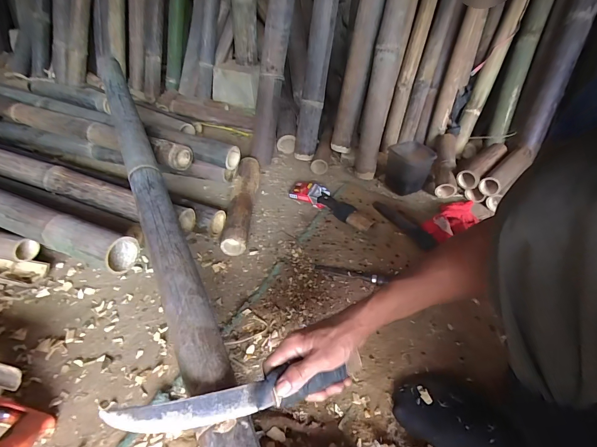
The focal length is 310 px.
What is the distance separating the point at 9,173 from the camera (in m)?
0.76

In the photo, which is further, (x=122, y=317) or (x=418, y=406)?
(x=122, y=317)

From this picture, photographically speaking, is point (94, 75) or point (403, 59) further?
point (94, 75)

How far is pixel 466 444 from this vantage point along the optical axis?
0.41 metres

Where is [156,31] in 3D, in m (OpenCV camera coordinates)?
(-0.589, -0.798, 1.275)

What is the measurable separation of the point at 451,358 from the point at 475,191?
0.54 m

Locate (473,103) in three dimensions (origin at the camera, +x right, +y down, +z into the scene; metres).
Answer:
(0.576, -0.397, 1.016)

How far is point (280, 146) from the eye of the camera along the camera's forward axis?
1.04 metres

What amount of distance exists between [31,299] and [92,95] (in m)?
0.84

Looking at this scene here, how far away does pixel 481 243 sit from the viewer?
1.305 feet

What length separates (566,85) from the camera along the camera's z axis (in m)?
0.92

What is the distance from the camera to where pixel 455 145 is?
3.392 feet

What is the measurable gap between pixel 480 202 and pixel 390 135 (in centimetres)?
35.8

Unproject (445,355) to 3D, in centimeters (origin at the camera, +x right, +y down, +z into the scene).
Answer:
(26.4, 23.6, 55.2)

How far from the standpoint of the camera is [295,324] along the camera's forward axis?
583mm

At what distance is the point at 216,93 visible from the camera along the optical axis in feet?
4.32

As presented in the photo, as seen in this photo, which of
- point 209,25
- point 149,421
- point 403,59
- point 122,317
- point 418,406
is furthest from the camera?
point 209,25

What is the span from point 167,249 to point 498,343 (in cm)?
63.4

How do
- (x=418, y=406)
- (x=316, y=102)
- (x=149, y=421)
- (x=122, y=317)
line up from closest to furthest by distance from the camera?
(x=149, y=421), (x=418, y=406), (x=122, y=317), (x=316, y=102)

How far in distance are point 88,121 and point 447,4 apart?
1155mm

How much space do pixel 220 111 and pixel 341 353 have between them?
1.09 meters

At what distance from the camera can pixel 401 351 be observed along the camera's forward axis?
554 mm

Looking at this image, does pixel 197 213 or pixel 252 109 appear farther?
pixel 252 109
